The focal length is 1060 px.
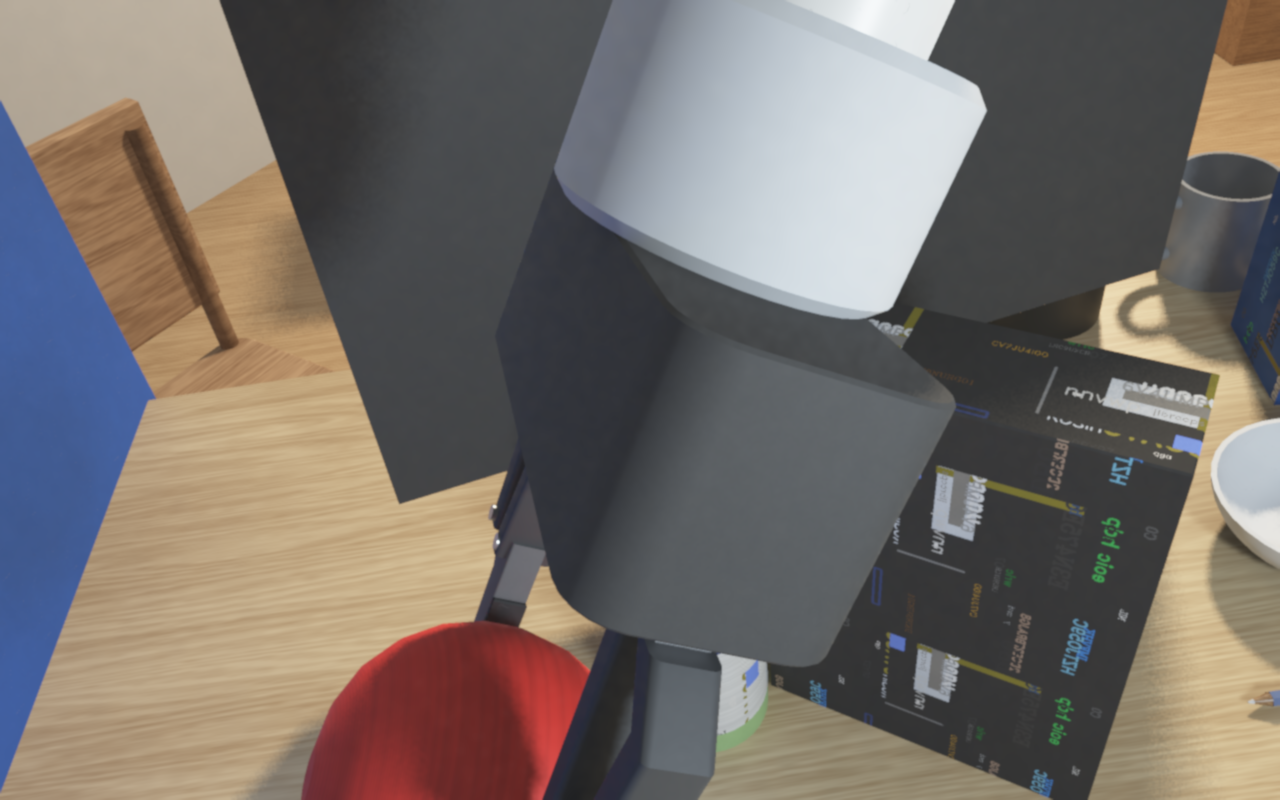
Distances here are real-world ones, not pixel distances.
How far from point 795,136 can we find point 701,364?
0.146 ft

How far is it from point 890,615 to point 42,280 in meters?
0.570

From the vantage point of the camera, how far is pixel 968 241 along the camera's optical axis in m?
0.617

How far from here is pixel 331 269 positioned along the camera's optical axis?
0.494 m

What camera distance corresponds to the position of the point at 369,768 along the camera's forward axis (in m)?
0.223

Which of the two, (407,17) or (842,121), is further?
(407,17)

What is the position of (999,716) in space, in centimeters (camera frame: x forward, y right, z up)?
(48.3, 16.4, -14.4)

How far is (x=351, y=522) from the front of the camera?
2.269 ft

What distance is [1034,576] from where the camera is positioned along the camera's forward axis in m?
0.418

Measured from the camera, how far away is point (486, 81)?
465 mm

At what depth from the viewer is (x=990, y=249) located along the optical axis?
2.054 feet

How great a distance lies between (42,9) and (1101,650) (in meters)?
2.775

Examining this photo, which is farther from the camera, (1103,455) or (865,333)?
(1103,455)

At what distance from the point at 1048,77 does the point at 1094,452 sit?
28.1 centimetres

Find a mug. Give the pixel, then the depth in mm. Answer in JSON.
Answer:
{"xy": [1215, 223], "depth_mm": 749}

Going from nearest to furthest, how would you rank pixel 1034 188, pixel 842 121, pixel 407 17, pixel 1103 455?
1. pixel 842 121
2. pixel 1103 455
3. pixel 407 17
4. pixel 1034 188

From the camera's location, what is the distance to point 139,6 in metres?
2.663

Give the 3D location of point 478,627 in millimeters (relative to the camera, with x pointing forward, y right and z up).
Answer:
(254, -39, -55)
